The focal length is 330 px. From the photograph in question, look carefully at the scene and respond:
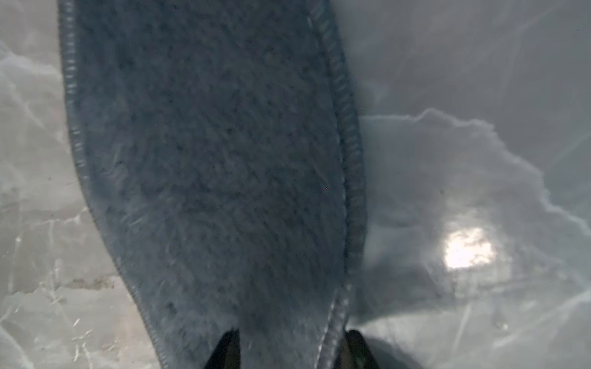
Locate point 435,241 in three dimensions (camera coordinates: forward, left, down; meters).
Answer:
(0.092, -0.038, 0.014)

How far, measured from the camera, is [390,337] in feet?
0.351

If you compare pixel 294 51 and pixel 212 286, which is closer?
pixel 294 51

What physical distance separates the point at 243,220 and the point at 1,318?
0.123 meters

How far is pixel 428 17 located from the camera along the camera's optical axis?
0.073 m

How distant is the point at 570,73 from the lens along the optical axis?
7.3 centimetres

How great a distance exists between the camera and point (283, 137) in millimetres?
87

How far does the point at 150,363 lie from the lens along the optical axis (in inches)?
5.22

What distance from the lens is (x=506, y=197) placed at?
85mm

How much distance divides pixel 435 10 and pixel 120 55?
0.266 ft

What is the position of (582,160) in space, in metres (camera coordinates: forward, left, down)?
(0.079, -0.067, -0.006)

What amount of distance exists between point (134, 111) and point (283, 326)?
0.075 meters

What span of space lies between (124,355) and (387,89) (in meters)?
0.134

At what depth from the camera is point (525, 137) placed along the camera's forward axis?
0.259ft

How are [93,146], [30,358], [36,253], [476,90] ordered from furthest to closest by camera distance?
[30,358], [36,253], [93,146], [476,90]

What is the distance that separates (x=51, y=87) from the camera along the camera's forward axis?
3.83 inches

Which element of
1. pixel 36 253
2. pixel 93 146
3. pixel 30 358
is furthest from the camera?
pixel 30 358

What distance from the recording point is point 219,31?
81 mm

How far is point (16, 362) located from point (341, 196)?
0.164 meters

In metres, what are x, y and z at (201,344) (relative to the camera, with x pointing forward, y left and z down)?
(0.119, 0.033, 0.051)

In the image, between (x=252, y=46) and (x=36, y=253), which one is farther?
(x=36, y=253)

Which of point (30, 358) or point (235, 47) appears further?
point (30, 358)

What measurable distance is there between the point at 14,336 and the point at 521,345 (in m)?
0.190
